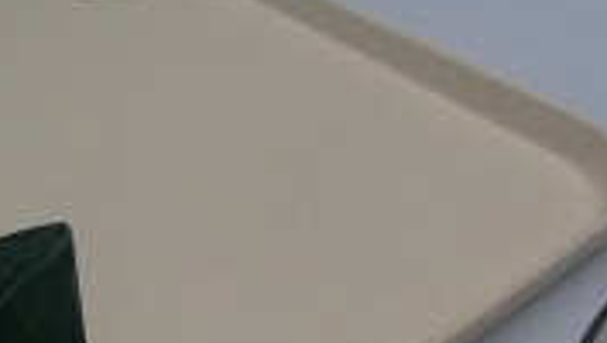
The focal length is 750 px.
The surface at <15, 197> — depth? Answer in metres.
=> ~0.218 m
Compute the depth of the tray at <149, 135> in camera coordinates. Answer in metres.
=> ~0.241 m
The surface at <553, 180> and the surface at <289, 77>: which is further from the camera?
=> The surface at <289, 77>
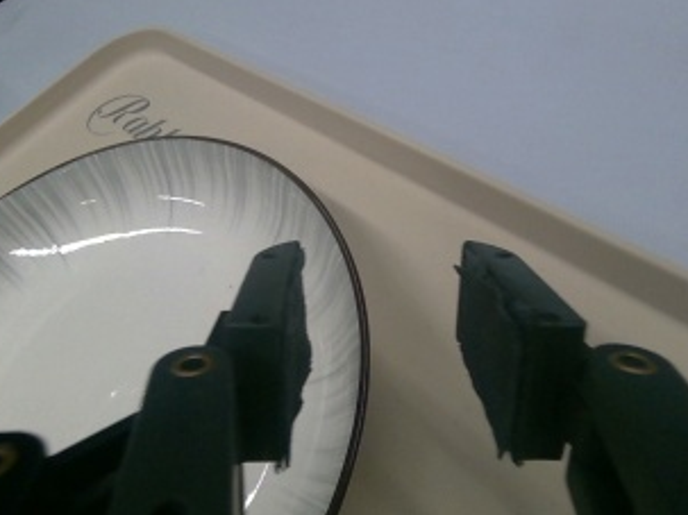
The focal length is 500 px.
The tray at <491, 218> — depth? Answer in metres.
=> ~0.161 m
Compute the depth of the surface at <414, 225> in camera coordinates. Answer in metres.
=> ~0.170 m
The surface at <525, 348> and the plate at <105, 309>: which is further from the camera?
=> The plate at <105, 309>
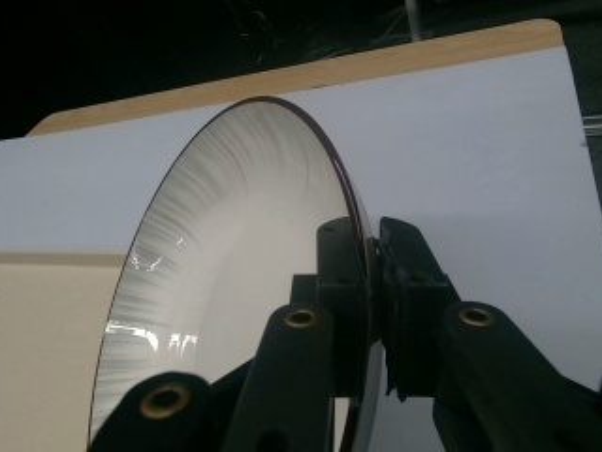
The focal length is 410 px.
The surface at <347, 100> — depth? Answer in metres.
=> ~0.386 m
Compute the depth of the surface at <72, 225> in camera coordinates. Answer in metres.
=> ~0.425 m
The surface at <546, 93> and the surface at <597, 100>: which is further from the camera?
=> The surface at <597, 100>
